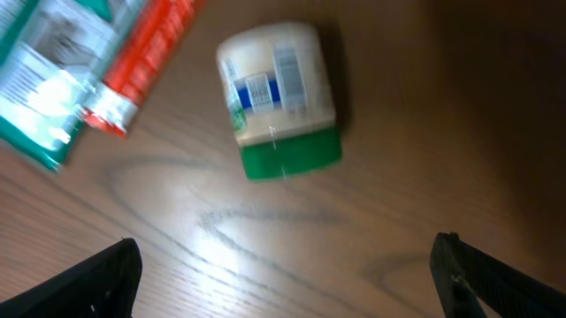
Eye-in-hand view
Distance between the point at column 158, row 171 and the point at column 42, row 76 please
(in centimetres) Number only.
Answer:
11
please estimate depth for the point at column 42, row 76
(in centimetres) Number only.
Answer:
22
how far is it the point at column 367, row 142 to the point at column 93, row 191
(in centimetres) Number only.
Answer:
23
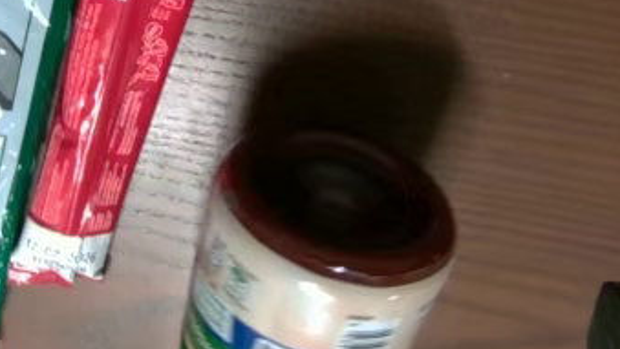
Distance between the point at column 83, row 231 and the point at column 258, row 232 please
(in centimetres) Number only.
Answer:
9
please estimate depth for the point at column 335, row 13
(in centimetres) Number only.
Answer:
17
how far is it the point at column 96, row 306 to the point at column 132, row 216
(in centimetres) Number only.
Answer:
5
